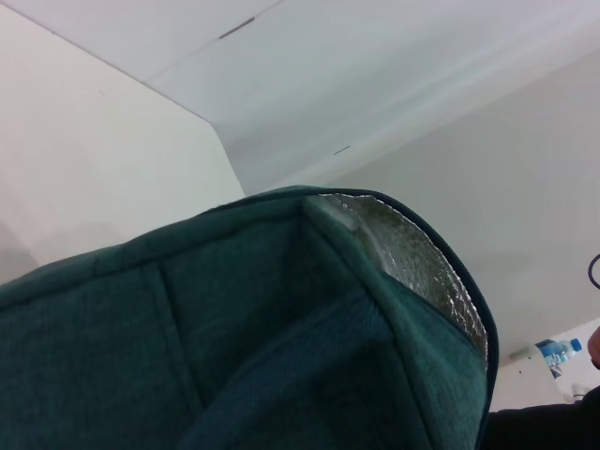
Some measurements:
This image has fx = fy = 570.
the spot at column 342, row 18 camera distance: 27 inches
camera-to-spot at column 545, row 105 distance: 56 inches
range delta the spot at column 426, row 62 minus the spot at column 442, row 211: -21 inches
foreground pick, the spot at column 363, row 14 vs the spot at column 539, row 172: The spot at column 363, row 14
